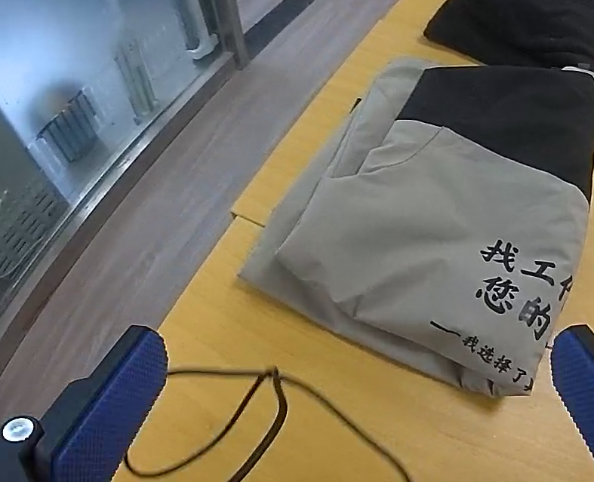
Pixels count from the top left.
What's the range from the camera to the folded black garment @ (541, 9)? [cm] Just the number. 53.6
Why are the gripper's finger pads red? They aren't red; they're blue.
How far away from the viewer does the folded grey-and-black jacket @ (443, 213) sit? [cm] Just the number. 42.0
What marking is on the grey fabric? It has black Chinese characters printed in a brush-like style.
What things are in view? Folded clothing and a dark cable lie on a wooden table, with gripper fingers at the photo's edge and a glass partition beyond the floor.
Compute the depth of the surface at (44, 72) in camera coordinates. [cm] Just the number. 112.7
